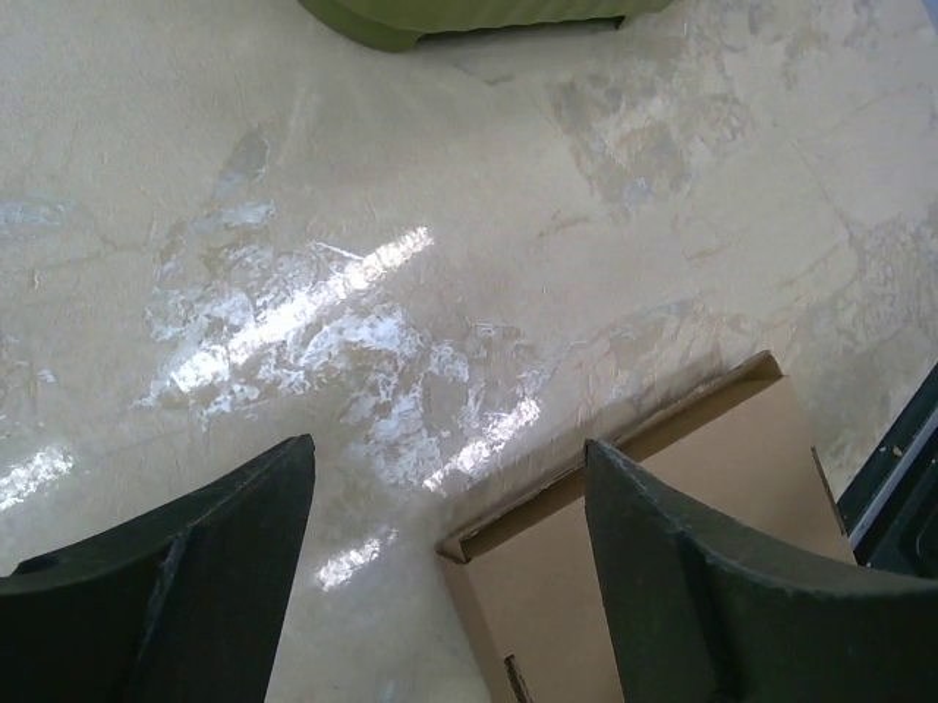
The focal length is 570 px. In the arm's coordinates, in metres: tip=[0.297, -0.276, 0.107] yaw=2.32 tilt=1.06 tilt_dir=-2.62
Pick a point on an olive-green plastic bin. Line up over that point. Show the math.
Olive-green plastic bin: at (389, 25)
Spot straight below the gripper: (369, 451)
Gap right in the picture ≈ -0.004 m
Gap up in the picture ≈ 0.173 m
Picture right, in the arm's axes = (cos(yaw), sin(yaw)) = (cos(2.32), sin(2.32)) = (-0.681, 0.732)
Picture up, in the arm's axes = (-sin(yaw), cos(yaw)) = (-0.732, -0.681)
Move = gap right × picture right + gap up × picture up = -0.004 × (-0.681, 0.732) + 0.173 × (-0.732, -0.681) = (-0.124, -0.121) m
New position = tip + move = (0.297, -0.276) + (-0.124, -0.121) = (0.173, -0.397) m
Length of the move = √((-0.124)² + (-0.121)²) = 0.173 m
Lined up to begin with (within 0.02 m)? 0.173 ≥ 0.02, so no
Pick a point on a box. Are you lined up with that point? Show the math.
Box: at (735, 445)
Spot straight below the gripper: (369, 451)
Gap right in the picture ≈ 0.172 m
Gap up in the picture ≈ 0.003 m
Picture right, in the arm's axes = (cos(yaw), sin(yaw)) = (cos(2.32), sin(2.32)) = (-0.681, 0.732)
Picture up, in the arm's axes = (-sin(yaw), cos(yaw)) = (-0.732, -0.681)
Move = gap right × picture right + gap up × picture up = 0.172 × (-0.681, 0.732) + 0.003 × (-0.732, -0.681) = (-0.119, 0.124) m
New position = tip + move = (0.297, -0.276) + (-0.119, 0.124) = (0.178, -0.152) m
Length of the move = √((-0.119)² + 0.124²) = 0.172 m
Lined up (within 0.02 m)? 0.172 ≥ 0.02, so no
